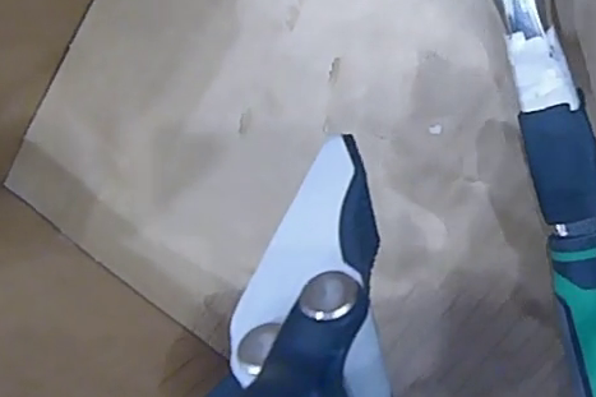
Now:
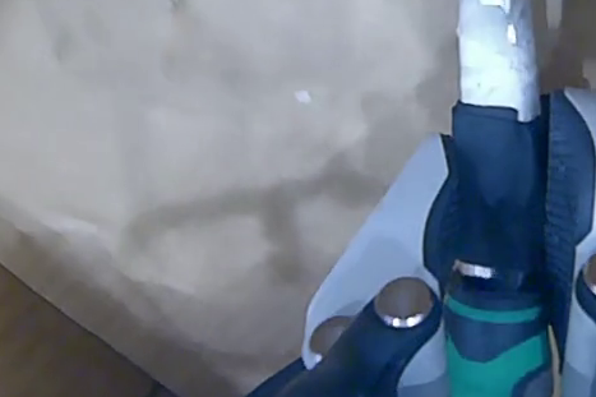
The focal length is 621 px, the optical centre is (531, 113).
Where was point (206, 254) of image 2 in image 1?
hidden
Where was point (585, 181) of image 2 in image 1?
moved
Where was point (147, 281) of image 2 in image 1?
out of view
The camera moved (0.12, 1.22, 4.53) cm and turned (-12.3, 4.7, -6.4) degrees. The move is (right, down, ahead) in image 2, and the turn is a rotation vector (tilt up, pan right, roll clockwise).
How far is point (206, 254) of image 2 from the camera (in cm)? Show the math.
Same point in image 1: hidden, so can't triangulate
Depth ≈ 17.5 cm
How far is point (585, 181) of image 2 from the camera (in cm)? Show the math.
Same point in image 1: it moved, so can't triangulate
Depth ≈ 10.3 cm
